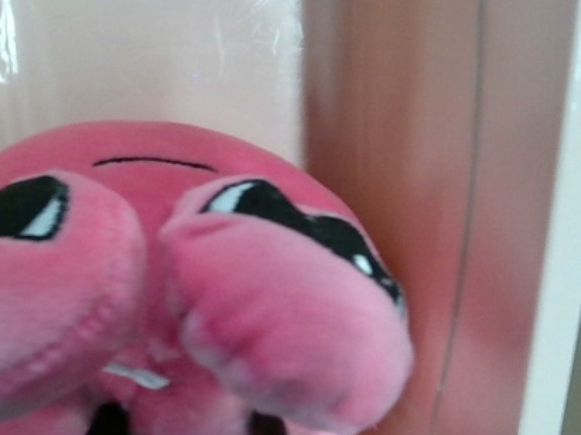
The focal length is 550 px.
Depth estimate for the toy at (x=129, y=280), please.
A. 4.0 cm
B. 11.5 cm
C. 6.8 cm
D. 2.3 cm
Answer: B
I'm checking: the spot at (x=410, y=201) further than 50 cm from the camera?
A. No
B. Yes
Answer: A
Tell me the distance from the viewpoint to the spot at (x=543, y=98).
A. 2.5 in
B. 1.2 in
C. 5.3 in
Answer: C
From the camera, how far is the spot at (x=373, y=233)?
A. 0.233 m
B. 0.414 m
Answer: A
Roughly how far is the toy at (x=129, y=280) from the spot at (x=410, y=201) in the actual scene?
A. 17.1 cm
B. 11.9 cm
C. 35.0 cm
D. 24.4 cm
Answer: B
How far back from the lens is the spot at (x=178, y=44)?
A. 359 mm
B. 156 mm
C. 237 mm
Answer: C
